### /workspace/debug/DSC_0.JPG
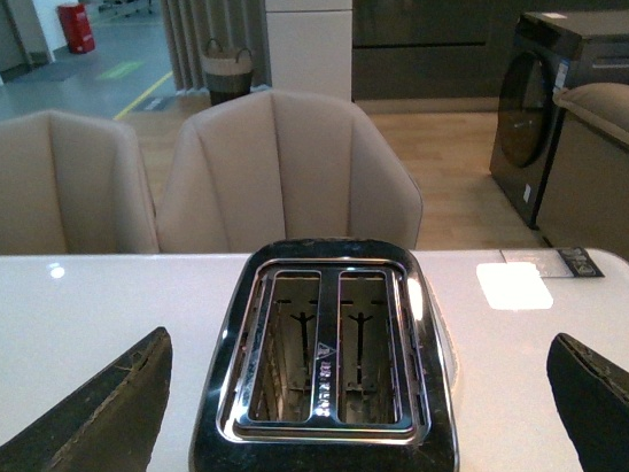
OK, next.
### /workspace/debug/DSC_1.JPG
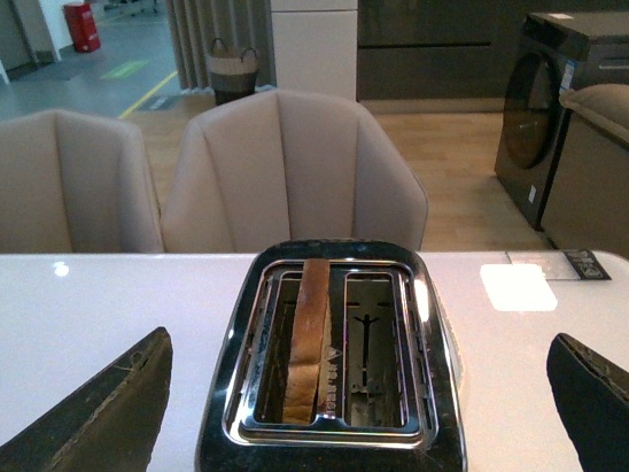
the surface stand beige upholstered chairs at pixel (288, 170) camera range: 907 millimeters.
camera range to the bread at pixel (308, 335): 271 millimeters.
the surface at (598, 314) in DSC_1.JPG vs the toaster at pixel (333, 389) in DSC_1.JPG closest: The toaster at pixel (333, 389) in DSC_1.JPG.
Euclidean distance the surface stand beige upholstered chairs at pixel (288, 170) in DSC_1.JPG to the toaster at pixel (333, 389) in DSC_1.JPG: 676 millimeters.
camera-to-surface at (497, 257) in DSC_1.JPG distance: 702 millimeters.
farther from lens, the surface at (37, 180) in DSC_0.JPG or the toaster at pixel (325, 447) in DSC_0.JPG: The surface at (37, 180) in DSC_0.JPG.
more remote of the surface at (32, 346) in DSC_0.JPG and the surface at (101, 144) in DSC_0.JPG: The surface at (101, 144) in DSC_0.JPG.
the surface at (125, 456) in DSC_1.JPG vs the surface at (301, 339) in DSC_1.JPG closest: The surface at (125, 456) in DSC_1.JPG.
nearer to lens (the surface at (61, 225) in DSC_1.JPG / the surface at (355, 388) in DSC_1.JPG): The surface at (355, 388) in DSC_1.JPG.
